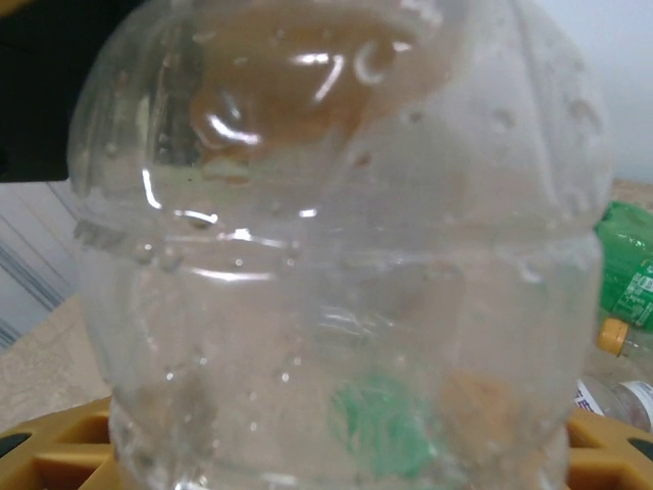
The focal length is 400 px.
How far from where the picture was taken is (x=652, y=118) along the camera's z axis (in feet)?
1.605

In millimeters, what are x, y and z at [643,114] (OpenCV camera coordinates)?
(394, -158, 492)

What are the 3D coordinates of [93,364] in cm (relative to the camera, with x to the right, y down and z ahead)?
(-28.3, 15.0, 48.8)

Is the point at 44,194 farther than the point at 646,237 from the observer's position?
Yes

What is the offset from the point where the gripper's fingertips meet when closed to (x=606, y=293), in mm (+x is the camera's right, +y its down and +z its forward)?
(272, 15, 291)

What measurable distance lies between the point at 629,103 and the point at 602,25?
0.103 metres

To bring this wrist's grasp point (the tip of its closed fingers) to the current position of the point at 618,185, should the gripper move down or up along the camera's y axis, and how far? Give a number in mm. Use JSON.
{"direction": "up", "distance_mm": 110}

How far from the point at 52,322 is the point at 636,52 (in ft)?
2.671

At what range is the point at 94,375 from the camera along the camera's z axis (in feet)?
1.567

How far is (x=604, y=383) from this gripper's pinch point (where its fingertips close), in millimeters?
378

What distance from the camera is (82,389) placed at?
465mm

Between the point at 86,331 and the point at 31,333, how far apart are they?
0.297ft

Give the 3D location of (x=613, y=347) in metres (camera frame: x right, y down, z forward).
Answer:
(0.252, 0.091, 0.346)

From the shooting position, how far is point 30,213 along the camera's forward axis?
58.0 centimetres

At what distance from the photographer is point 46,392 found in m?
0.473

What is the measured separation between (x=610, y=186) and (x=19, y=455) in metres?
0.650

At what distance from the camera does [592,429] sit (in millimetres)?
63

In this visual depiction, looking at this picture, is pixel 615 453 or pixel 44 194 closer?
pixel 615 453

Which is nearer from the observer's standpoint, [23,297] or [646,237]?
[646,237]

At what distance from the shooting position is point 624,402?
1.020ft

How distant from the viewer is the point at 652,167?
523 mm

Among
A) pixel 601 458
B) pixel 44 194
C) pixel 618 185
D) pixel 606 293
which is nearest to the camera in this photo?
pixel 601 458

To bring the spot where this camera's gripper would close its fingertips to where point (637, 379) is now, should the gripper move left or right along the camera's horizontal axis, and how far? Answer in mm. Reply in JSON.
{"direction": "right", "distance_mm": 279}

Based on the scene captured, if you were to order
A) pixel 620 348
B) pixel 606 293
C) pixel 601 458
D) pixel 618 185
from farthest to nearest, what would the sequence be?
1. pixel 618 185
2. pixel 606 293
3. pixel 620 348
4. pixel 601 458

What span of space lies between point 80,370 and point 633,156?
2.486ft

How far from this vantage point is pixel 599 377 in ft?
1.195
